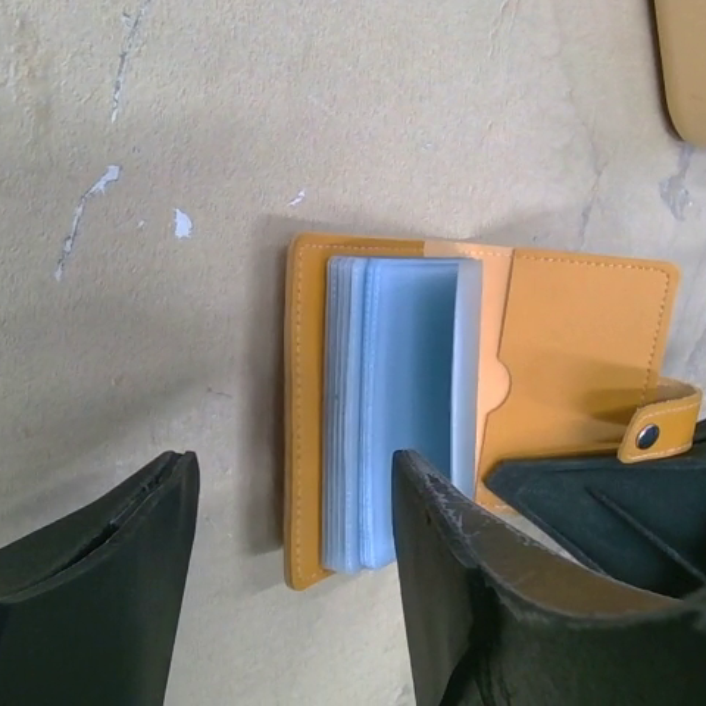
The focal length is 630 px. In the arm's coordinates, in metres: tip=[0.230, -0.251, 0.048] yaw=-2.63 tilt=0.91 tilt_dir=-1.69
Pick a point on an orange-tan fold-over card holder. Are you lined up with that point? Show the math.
Orange-tan fold-over card holder: at (574, 393)
Going straight down, the gripper lands at: (214, 431)
Offset right in the image ≈ 0.126 m
Offset up in the image ≈ 0.002 m
Image right, in the arm's axes = (cos(yaw), sin(yaw)) = (cos(-2.63), sin(-2.63)) = (-0.872, -0.490)
Image up, in the arm's axes = (-sin(yaw), cos(yaw)) = (0.490, -0.872)
Move = offset right × image right + offset up × image up = 0.126 × (-0.872, -0.490) + 0.002 × (0.490, -0.872) = (-0.109, -0.063) m
Goal = tip + move = (0.230, -0.251) + (-0.109, -0.063) = (0.121, -0.314) m
Length of the move = √((-0.109)² + (-0.063)²) = 0.126 m
Lined up (within 0.02 m)? 0.126 ≥ 0.02, so no
